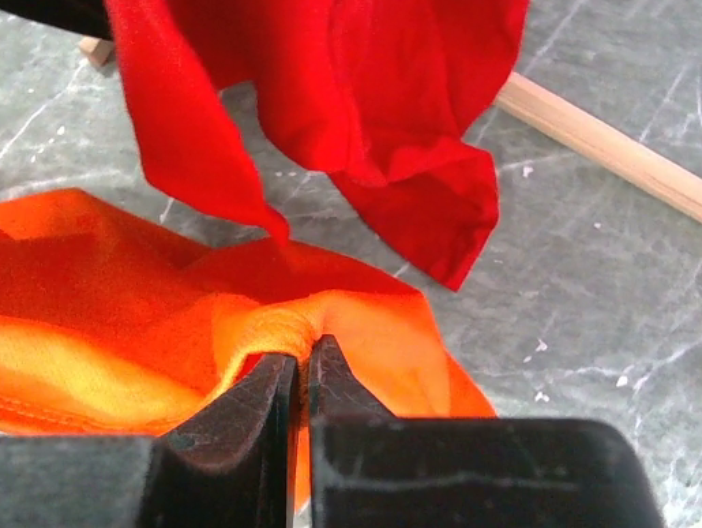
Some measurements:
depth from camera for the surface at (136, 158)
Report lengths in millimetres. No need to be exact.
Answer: approx. 418 millimetres
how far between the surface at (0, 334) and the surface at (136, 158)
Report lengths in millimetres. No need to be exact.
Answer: approx. 273 millimetres
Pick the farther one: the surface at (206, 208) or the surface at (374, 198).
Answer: the surface at (374, 198)
